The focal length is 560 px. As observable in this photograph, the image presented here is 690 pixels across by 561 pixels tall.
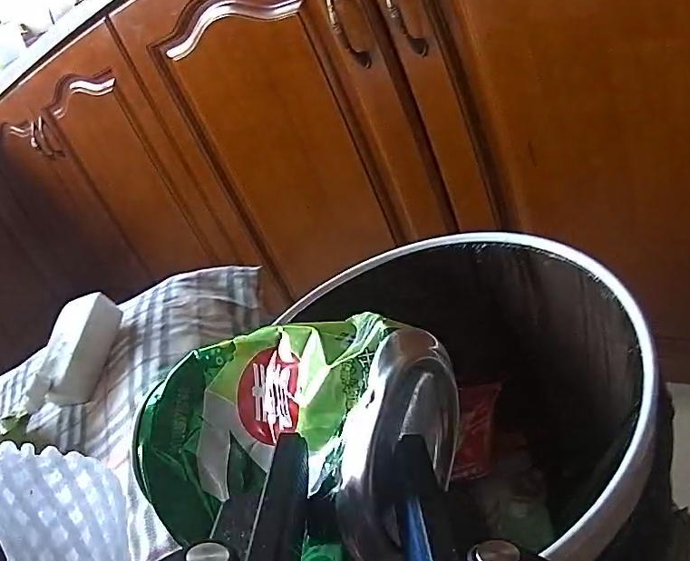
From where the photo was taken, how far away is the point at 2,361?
1.418 meters

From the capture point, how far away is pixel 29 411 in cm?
33.4

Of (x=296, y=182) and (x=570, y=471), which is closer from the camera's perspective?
(x=570, y=471)

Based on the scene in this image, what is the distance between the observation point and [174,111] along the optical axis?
83.4 cm

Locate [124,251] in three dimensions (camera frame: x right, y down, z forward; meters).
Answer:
(-0.524, -0.072, 1.259)

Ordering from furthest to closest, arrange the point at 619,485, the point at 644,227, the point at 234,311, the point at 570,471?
the point at 644,227, the point at 234,311, the point at 570,471, the point at 619,485

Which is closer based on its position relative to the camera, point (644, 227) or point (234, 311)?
point (234, 311)

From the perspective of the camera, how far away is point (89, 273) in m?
1.476

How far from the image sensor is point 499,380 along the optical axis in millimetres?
324

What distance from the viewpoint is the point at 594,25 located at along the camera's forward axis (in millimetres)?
443

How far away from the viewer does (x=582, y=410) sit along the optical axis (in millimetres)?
285

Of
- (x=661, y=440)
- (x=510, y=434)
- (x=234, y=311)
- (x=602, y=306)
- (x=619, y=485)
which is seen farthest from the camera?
(x=234, y=311)

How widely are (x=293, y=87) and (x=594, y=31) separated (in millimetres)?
378

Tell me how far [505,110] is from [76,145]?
89.9 centimetres

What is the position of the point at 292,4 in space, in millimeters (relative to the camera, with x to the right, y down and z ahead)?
(-61, -323, 593)

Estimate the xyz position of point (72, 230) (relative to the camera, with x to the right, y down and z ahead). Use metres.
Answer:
(-0.721, -0.138, 1.352)

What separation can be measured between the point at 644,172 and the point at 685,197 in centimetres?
5.2

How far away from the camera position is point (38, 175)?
1.261 metres

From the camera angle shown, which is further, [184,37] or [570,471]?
[184,37]

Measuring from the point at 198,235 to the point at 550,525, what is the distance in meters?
0.886

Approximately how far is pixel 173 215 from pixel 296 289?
0.285 meters

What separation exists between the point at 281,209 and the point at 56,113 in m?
0.584

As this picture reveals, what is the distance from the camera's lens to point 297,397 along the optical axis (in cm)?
13.7
